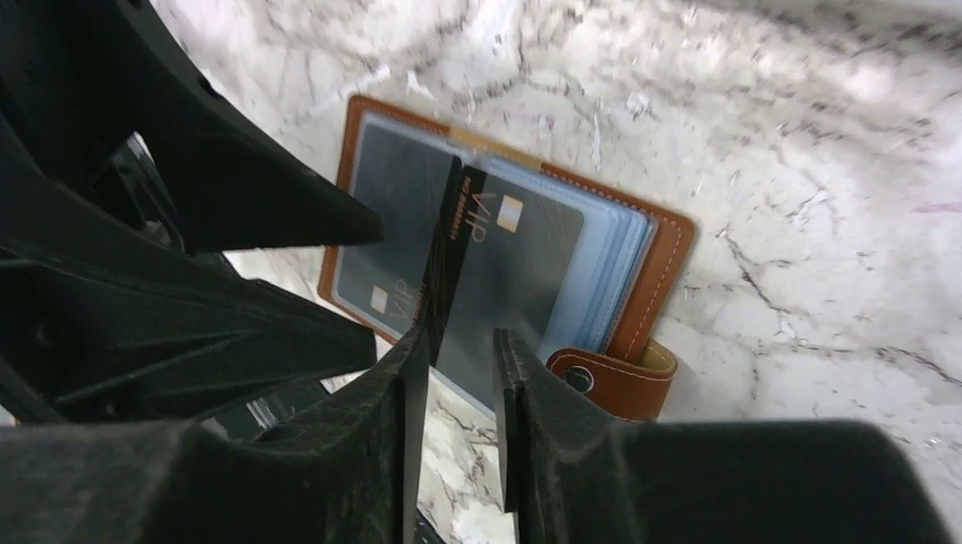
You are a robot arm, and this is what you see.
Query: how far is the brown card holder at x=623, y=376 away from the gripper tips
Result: Roughly 5.3 centimetres
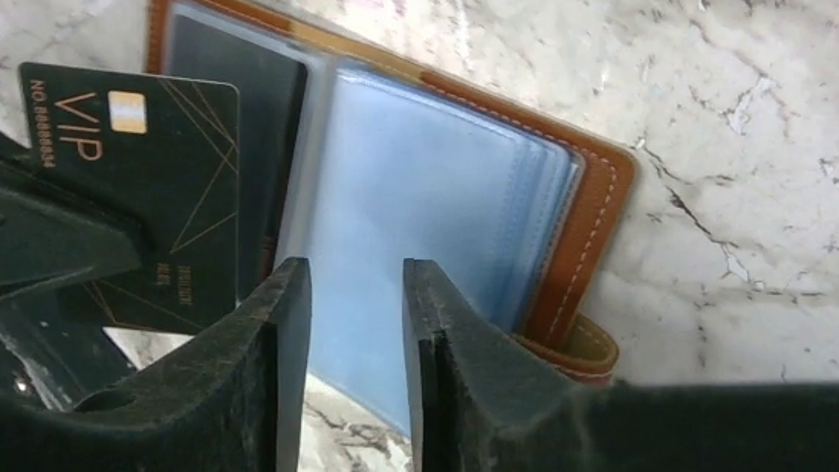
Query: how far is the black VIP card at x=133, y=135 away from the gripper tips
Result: Roughly 7.0 centimetres
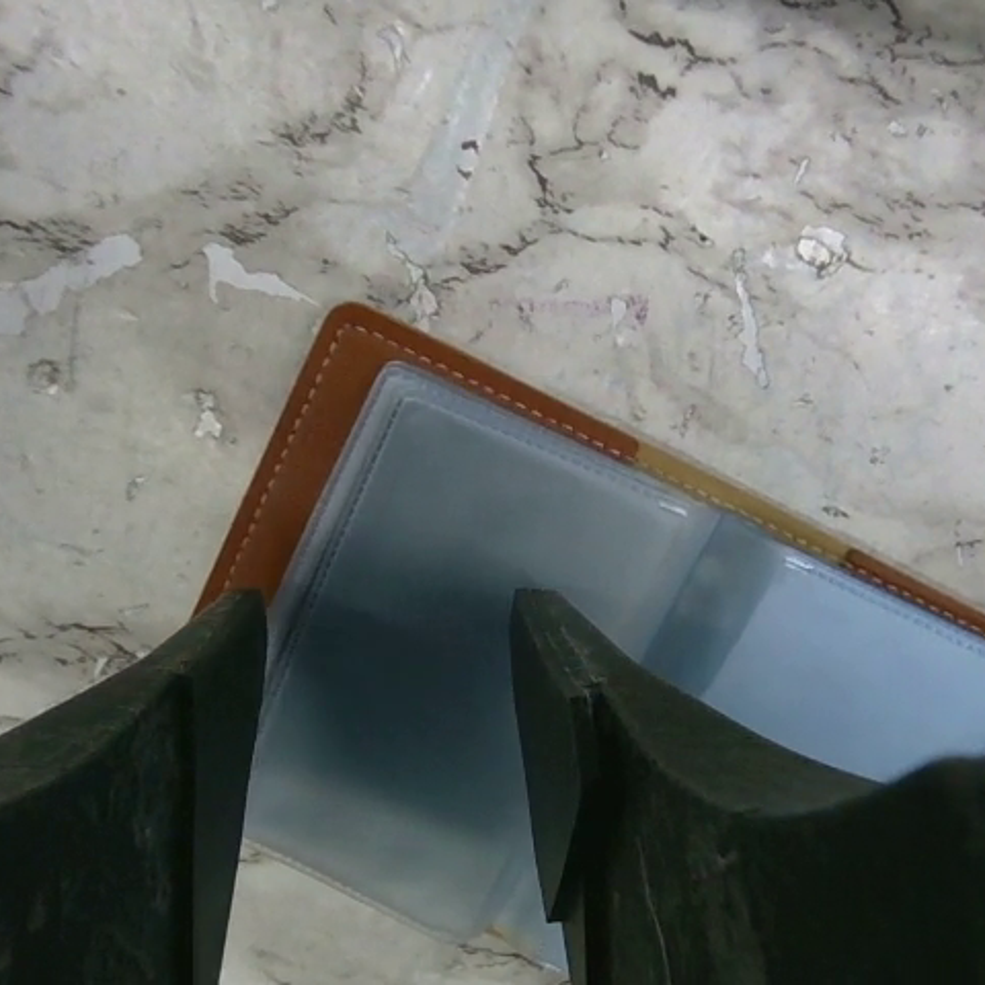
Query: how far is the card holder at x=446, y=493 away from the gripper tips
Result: Roughly 2.4 centimetres
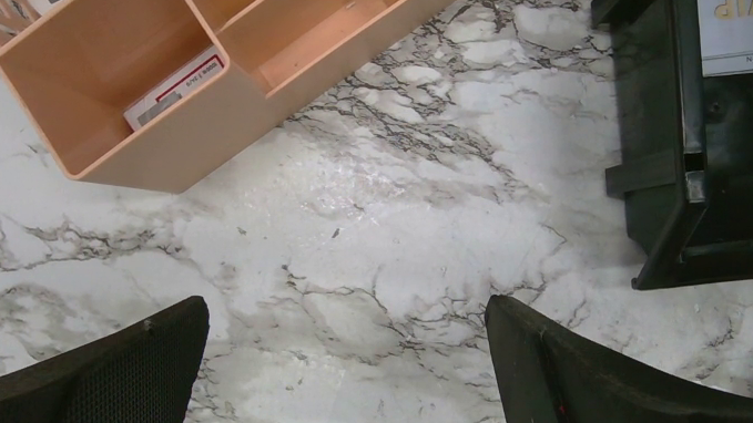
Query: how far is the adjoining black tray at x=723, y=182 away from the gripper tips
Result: Roughly 22.8 centimetres
